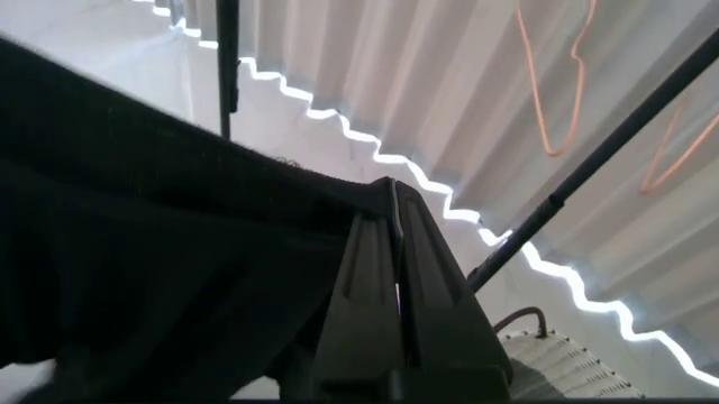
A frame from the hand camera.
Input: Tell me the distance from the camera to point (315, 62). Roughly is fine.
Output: 1502 millimetres
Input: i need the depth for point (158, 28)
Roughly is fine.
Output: 1740 millimetres
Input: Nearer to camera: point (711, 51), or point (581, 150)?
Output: point (711, 51)
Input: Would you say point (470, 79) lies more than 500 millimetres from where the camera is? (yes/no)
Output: yes
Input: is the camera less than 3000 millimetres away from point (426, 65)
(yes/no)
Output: yes
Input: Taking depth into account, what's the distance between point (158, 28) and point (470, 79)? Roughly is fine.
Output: 1517 millimetres
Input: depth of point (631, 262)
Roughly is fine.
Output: 1168 millimetres
